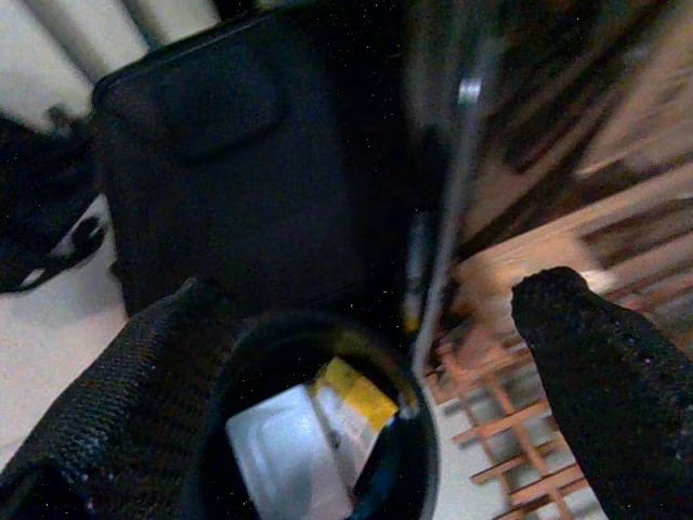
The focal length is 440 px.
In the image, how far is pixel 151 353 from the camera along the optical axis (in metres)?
0.069

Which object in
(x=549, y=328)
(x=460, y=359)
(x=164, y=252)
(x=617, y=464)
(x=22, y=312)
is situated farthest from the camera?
(x=22, y=312)

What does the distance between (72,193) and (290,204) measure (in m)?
0.548

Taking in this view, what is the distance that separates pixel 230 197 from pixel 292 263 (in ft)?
0.366

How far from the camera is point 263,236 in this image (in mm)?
444

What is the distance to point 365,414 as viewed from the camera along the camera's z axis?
454 millimetres

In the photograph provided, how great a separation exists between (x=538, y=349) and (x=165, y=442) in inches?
2.95

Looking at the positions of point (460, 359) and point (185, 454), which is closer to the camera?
point (185, 454)

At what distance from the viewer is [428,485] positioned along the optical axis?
0.376 metres

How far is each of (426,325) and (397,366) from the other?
0.071 meters

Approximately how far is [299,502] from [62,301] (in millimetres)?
514

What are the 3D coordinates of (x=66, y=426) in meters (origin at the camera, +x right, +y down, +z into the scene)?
(-0.038, 0.023, 0.059)

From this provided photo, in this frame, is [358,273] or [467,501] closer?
[358,273]

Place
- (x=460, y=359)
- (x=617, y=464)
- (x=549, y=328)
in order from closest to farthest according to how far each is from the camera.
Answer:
(x=617, y=464) → (x=549, y=328) → (x=460, y=359)

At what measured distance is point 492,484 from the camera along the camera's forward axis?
0.539m

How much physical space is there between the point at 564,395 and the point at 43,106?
1.007m

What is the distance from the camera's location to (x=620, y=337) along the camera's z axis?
0.232ft

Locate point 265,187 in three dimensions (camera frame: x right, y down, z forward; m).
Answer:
(-0.088, -0.073, 0.470)

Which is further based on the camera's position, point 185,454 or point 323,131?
point 323,131

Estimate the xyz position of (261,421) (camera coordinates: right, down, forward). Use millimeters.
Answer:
(-93, 178, 472)

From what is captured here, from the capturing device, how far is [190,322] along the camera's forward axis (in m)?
0.081

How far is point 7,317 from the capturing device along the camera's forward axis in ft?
2.298

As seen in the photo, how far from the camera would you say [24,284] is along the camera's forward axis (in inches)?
28.41
